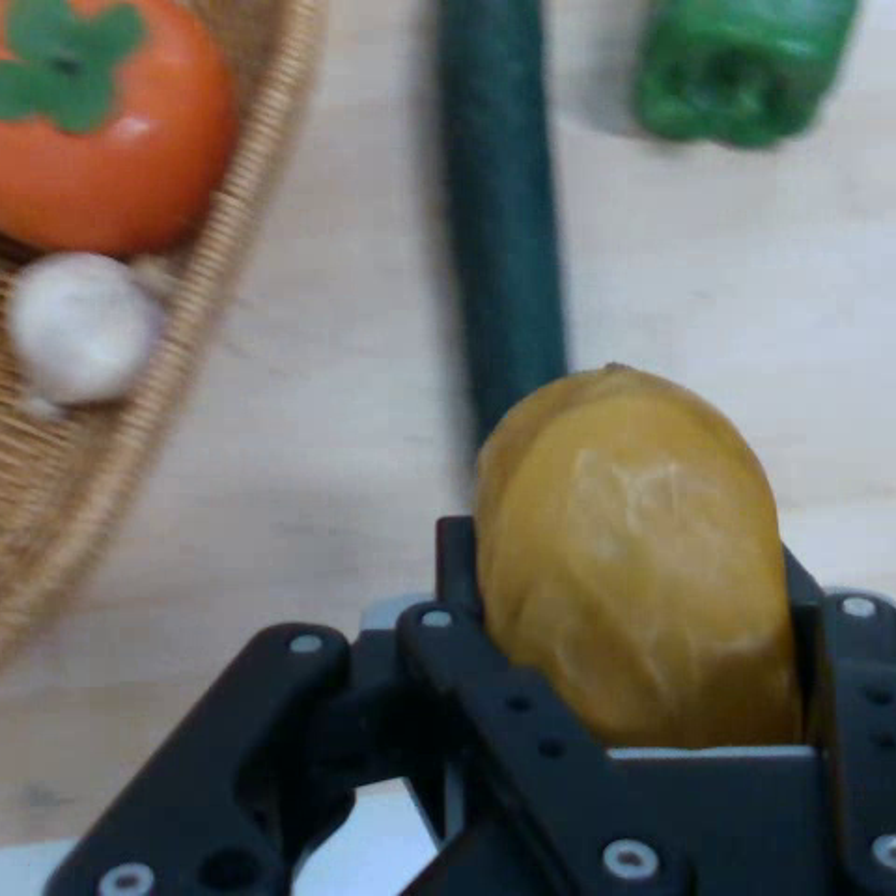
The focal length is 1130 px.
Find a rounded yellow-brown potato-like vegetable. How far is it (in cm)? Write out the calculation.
Pixel: (633, 549)
Edges: (478, 581), (781, 543)
Size in the image = sqrt((781 - 478)^2 + (581 - 543)^2) = 305 px
Real size: about 4.3 cm
Distance from the camera = focal length * real size / size in the image = 1130 * 4.3 / 305 = 15.9 cm
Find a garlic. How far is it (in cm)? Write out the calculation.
Pixel: (83, 325)
Edges: (71, 255), (102, 399)
Size in the image = sqrt((102 - 71)^2 + (399 - 255)^2) = 147 px
Real size: about 4.4 cm
Distance from the camera = focal length * real size / size in the image = 1130 * 4.4 / 147 = 33.8 cm
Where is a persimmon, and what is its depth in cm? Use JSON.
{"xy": [83, 122], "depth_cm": 33.1}
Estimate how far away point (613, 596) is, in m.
0.149
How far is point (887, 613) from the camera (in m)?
0.147
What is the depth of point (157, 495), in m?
0.368
